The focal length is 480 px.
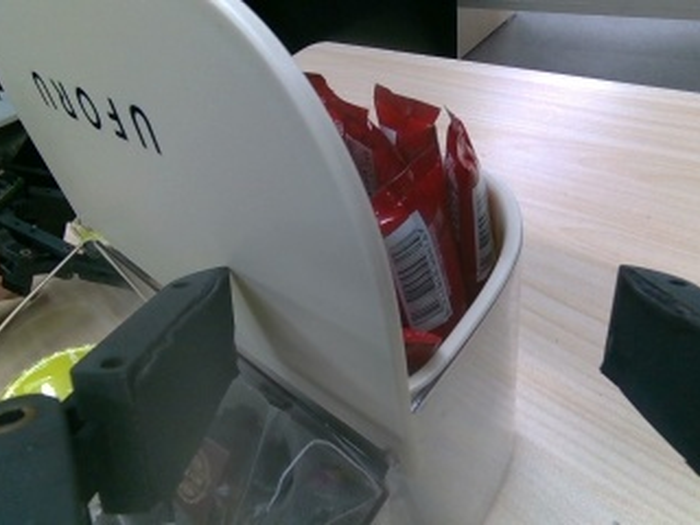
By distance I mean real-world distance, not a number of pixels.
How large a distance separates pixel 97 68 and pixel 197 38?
0.090 feet

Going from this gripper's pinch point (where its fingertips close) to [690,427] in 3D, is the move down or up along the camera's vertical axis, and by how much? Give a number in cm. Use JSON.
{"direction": "down", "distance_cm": 2.0}

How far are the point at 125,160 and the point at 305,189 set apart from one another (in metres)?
0.048

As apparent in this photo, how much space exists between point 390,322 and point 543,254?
9.22 inches

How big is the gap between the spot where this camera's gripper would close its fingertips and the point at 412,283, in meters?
0.002

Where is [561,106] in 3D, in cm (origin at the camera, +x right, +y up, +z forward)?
(17.3, 12.8, 37.8)

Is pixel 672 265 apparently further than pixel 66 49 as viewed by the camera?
Yes

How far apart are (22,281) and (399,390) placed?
28.1 centimetres

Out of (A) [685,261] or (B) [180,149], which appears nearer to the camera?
(B) [180,149]

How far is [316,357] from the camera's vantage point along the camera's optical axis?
9.8cm

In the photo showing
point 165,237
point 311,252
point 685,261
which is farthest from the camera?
point 685,261

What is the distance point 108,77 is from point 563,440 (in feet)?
0.703

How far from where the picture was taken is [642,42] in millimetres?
1479

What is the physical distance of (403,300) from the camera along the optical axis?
11.4 centimetres

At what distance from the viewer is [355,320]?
7.8 centimetres

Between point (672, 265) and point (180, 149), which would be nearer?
point (180, 149)

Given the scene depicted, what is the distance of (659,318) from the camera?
78 millimetres

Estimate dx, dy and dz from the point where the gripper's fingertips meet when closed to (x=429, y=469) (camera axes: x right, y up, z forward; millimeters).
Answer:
(3, -43, 2)

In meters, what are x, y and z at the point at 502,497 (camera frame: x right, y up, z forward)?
(0.065, -0.100, 0.197)

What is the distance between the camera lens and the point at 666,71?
4.399 feet

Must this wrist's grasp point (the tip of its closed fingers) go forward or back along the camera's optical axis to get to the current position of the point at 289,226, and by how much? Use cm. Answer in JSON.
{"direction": "back", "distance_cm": 3.5}

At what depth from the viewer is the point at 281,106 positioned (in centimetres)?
6.1

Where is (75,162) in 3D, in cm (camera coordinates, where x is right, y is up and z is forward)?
(-7.2, 2.6, 12.9)

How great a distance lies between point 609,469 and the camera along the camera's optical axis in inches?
7.57

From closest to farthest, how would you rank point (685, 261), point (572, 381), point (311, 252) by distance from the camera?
point (311, 252), point (572, 381), point (685, 261)

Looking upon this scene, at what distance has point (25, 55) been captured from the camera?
122 millimetres

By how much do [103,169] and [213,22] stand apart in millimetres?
60
